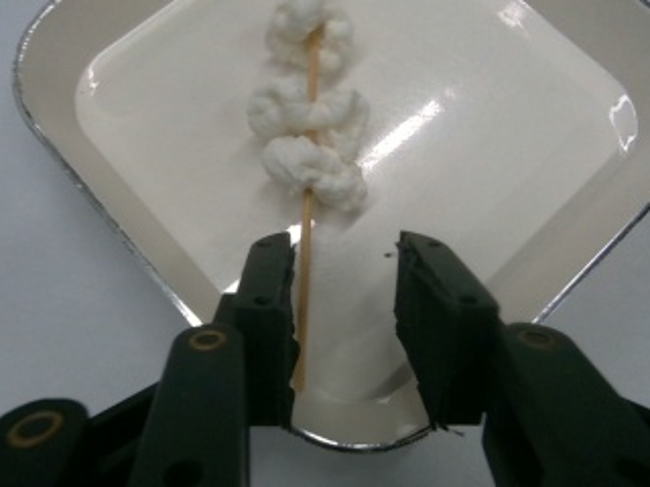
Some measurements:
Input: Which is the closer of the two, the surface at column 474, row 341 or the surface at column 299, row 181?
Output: Closer: the surface at column 474, row 341
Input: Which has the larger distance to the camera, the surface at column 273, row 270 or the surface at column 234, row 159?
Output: The surface at column 234, row 159 is further.
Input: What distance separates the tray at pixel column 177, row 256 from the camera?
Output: Somewhere near 11.7cm.
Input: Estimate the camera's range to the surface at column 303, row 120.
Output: The camera is 11.9cm from the surface at column 303, row 120.
